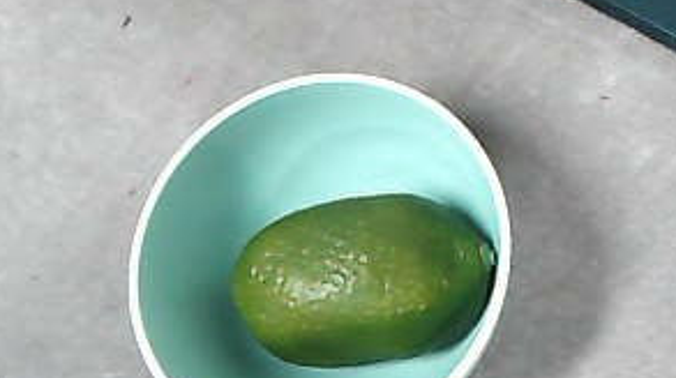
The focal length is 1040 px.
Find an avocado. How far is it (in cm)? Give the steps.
Position in the image: (361, 275)
Edges: (350, 198), (375, 362)
Size in the image = sqrt((375 - 350)^2 + (362 - 198)^2) = 166 px
Real size: about 5.2 cm
Depth = focal length * real size / size in the image = 1040 * 5.2 / 166 = 32.6 cm
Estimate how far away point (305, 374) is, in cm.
34.8
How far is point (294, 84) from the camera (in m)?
0.34
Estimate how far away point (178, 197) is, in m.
0.34
